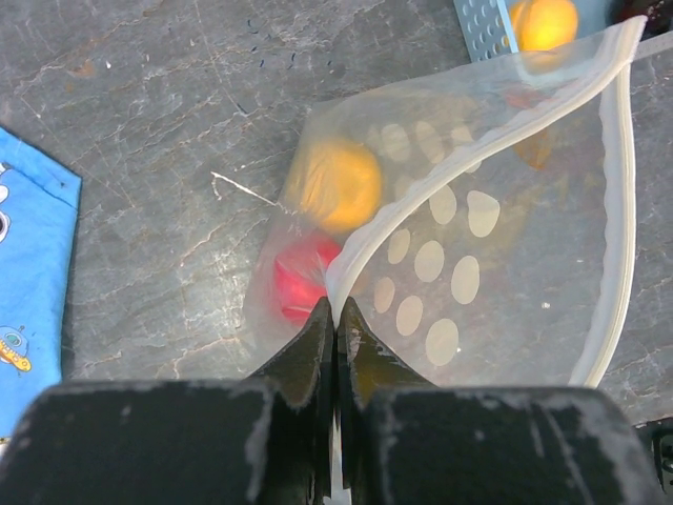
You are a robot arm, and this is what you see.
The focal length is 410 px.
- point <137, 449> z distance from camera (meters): 0.03
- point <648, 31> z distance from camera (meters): 0.35
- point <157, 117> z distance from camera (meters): 0.35
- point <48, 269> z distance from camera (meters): 0.34
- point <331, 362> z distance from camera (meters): 0.09
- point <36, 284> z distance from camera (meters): 0.34
